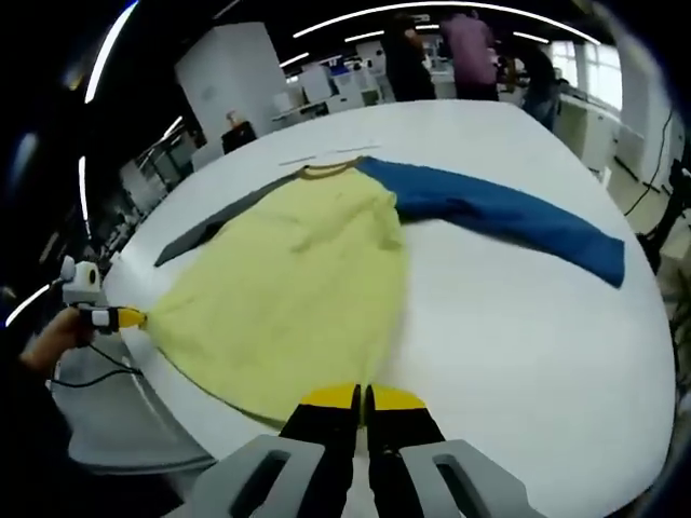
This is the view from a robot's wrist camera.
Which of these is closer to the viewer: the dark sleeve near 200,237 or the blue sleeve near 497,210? the blue sleeve
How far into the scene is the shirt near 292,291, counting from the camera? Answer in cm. approx. 22 centimeters
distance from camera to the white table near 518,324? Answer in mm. approx. 147 millimeters
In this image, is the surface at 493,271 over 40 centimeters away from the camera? no
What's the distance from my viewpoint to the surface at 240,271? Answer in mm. approx. 265 millimeters
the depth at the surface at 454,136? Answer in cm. approx. 40 centimeters
